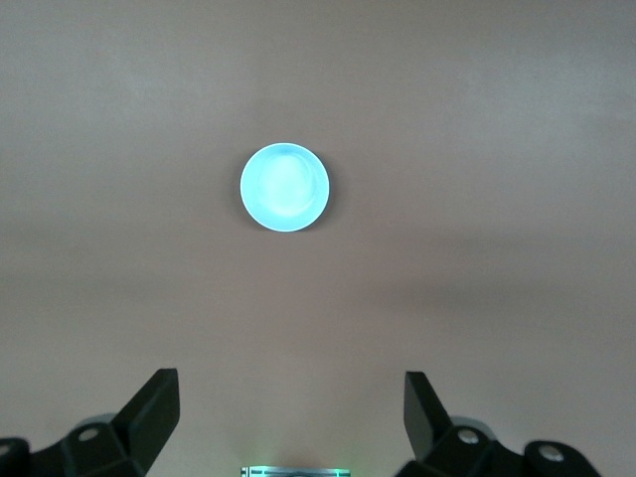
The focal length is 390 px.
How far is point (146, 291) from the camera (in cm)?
59.4
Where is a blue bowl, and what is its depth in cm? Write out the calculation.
Location: (285, 187)
Edges: (239, 187), (330, 187)
Span in the image = 330 - 239 = 91 px
Actual span ≈ 12.2 cm
Depth = focal length * actual span / span in the image = 390 * 12.2 / 91 = 52.3 cm
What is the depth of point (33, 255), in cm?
57.7
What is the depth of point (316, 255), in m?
0.586
